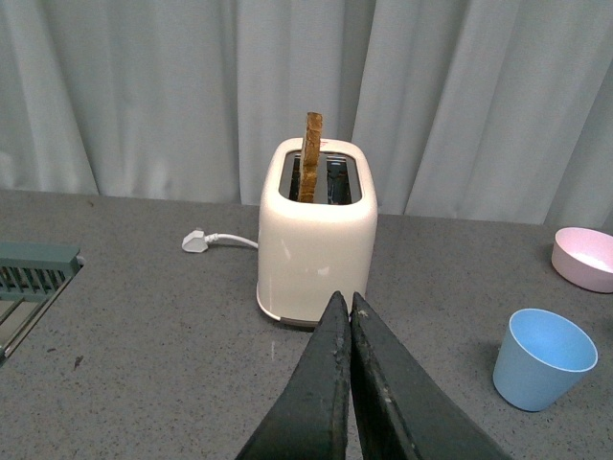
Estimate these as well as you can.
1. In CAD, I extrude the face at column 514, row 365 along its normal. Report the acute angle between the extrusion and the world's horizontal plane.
9°.
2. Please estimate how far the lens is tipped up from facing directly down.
57°.
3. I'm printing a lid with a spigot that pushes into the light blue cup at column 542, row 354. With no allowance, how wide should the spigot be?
68 millimeters.
